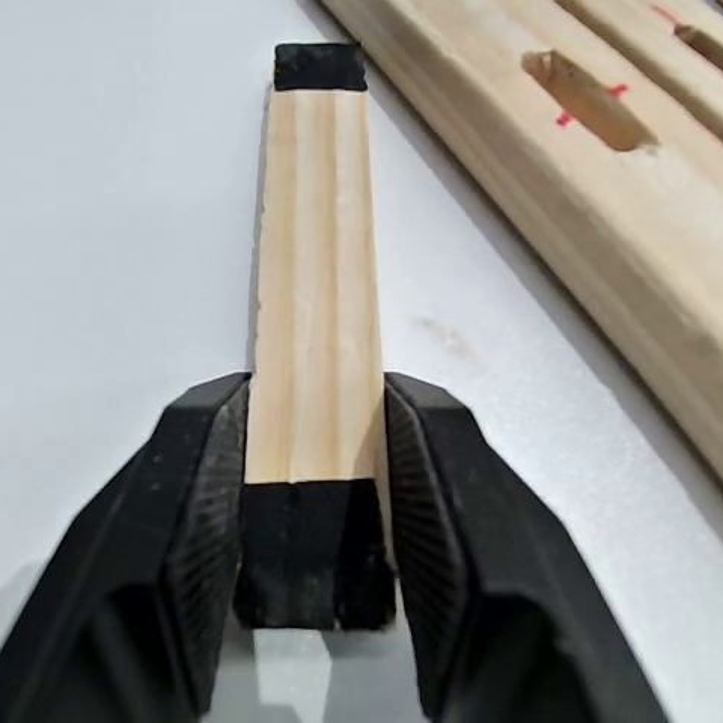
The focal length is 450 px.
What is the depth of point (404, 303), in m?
0.124
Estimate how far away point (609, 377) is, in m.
0.111
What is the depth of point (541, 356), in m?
0.114
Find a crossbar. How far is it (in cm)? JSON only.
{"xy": [314, 256], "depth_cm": 11.1}
